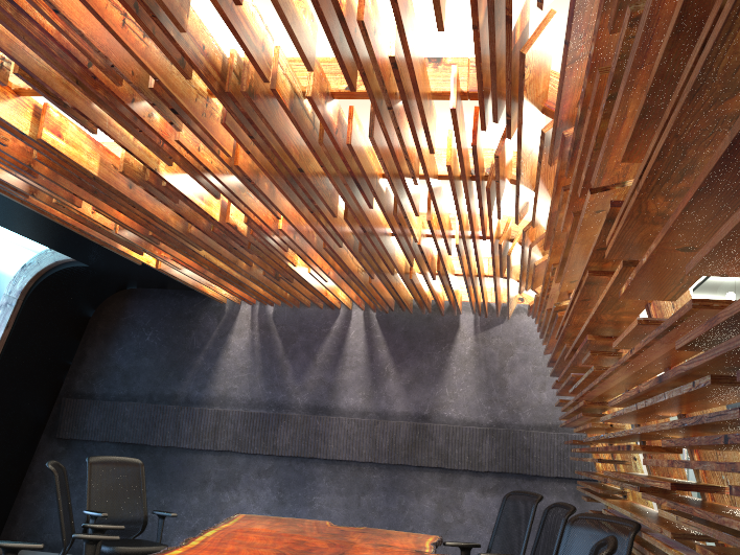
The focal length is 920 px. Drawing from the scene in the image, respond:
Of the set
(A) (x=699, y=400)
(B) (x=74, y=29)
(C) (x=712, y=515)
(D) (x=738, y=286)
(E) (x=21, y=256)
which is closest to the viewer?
(C) (x=712, y=515)

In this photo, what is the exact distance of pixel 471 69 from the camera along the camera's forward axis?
4230 mm

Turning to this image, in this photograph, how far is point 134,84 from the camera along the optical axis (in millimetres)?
3902

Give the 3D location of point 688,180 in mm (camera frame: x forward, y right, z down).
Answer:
(2469, 857, -262)

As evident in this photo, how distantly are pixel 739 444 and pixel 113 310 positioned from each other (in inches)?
375

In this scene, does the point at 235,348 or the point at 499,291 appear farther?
the point at 235,348

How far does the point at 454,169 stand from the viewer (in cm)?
505

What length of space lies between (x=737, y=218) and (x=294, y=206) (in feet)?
13.9

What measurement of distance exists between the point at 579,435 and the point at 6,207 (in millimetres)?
6212

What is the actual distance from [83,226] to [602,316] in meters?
4.35

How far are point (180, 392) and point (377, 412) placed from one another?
2.29 m

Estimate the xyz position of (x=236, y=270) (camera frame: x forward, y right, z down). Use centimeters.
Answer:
(838, -121, -7)

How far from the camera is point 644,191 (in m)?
2.61

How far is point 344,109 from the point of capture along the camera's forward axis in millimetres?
5885

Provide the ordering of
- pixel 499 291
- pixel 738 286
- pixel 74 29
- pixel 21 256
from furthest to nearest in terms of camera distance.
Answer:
pixel 21 256 → pixel 499 291 → pixel 738 286 → pixel 74 29

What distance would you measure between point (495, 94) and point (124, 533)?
5.75 m

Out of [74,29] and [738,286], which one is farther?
[738,286]

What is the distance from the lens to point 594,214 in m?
3.93

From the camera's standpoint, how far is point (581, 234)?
14.0 ft

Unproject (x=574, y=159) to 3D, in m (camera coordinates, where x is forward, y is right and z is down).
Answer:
(3.85, 0.86, -0.50)

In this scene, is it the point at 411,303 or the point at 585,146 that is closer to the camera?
the point at 585,146

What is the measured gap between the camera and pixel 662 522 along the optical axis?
433cm

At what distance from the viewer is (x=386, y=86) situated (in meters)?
3.77
